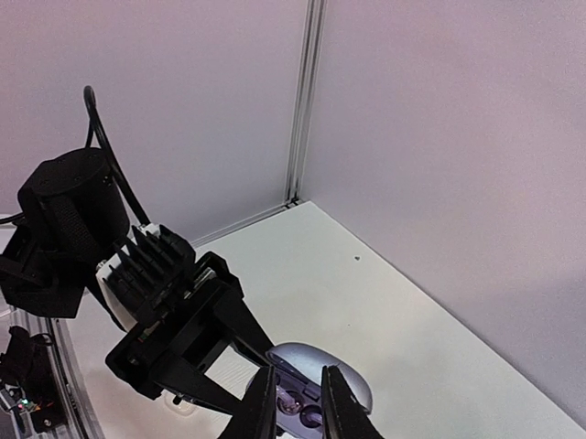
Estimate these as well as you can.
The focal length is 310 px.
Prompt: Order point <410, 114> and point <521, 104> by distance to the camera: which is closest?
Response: Point <521, 104>.

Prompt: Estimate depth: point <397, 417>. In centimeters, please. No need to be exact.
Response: 44 centimetres.

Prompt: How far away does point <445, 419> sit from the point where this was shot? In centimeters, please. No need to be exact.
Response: 43 centimetres.

